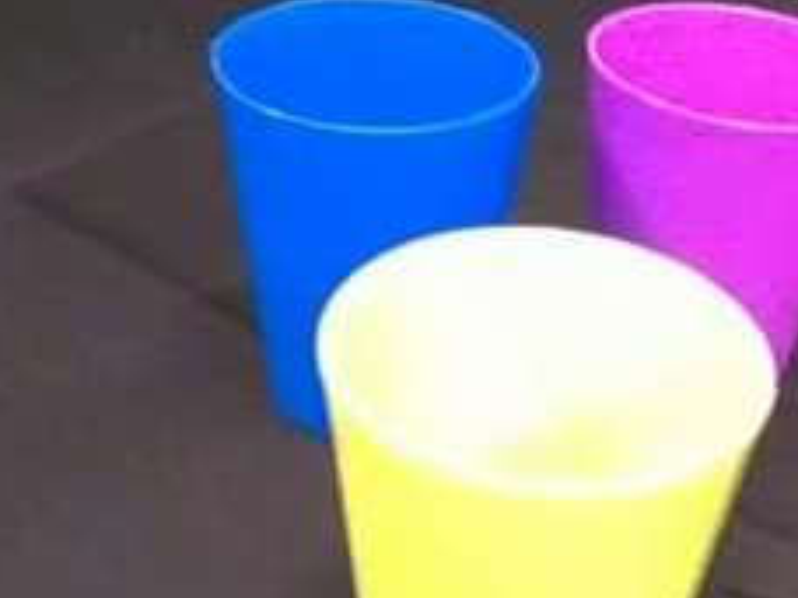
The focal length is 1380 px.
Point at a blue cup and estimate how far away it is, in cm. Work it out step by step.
Position in the image: (372, 85)
Edges: (241, 229), (520, 178)
Apparent span = sqrt((520 - 241)^2 + (229 - 178)^2) = 284 px
Physical span: about 5.6 cm
Distance from the camera = focal length * physical span / apparent span = 1380 * 5.6 / 284 = 27.2 cm
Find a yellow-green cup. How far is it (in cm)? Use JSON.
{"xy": [554, 400], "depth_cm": 23.0}
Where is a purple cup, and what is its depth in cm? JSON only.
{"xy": [764, 173], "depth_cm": 26.2}
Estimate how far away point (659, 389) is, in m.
0.22
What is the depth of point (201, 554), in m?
0.27
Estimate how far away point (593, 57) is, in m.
0.28
